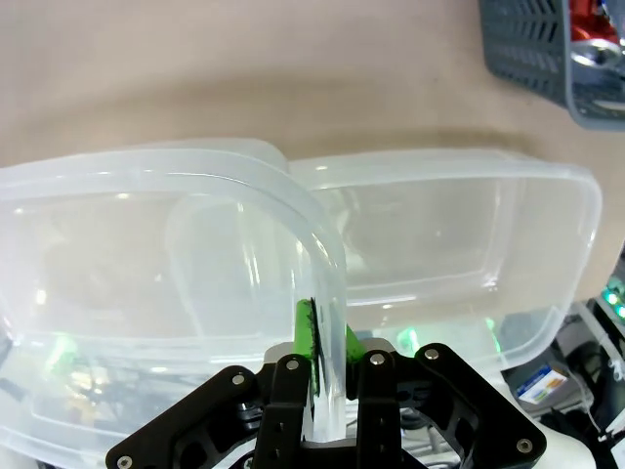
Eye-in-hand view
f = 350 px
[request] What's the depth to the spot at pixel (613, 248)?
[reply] Close to 358 mm.
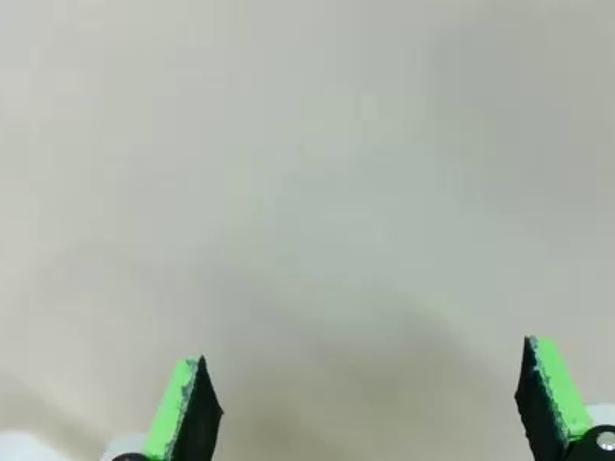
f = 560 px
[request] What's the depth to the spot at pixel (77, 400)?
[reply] Close to 234 mm.
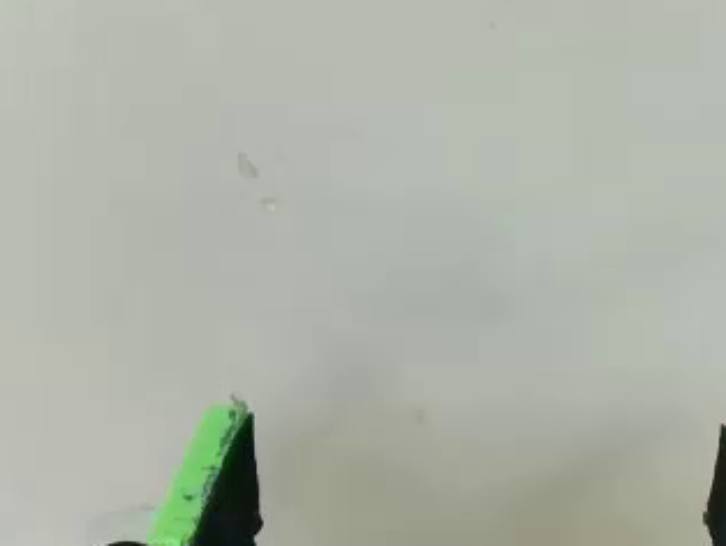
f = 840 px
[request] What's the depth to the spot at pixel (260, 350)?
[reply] Close to 256 mm.
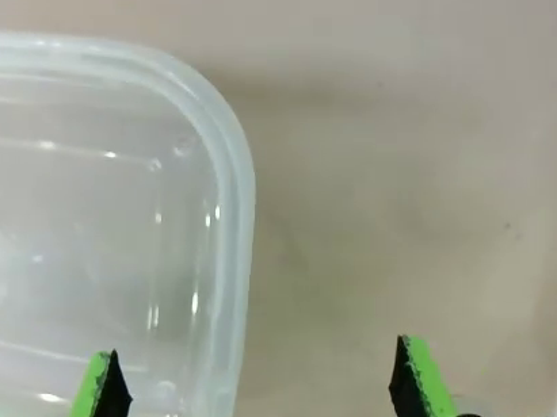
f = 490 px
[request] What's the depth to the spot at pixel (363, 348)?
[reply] Close to 231 mm.
